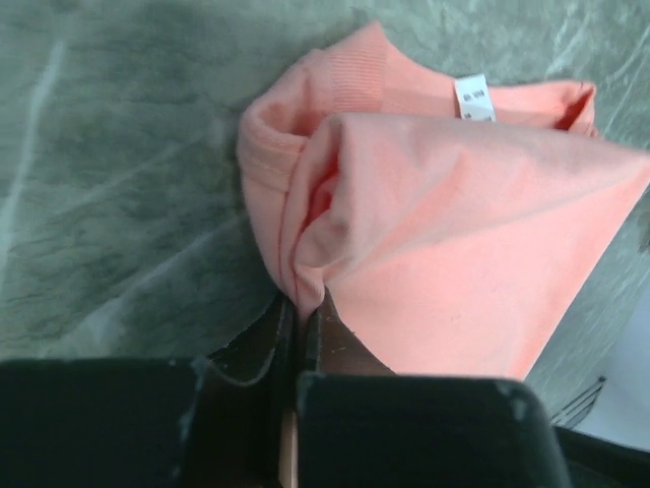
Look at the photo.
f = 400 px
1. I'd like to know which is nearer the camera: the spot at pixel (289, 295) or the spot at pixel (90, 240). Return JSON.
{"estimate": "spot at pixel (90, 240)"}
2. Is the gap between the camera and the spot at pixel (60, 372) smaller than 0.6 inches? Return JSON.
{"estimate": false}
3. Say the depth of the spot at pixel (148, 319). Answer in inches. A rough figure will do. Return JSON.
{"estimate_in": 5}
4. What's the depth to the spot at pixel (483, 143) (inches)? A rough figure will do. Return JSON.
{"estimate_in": 6}
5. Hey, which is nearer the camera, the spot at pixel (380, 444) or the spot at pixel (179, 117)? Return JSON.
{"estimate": "spot at pixel (380, 444)"}
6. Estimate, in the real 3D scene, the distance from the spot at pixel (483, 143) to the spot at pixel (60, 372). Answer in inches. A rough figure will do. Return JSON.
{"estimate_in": 6}
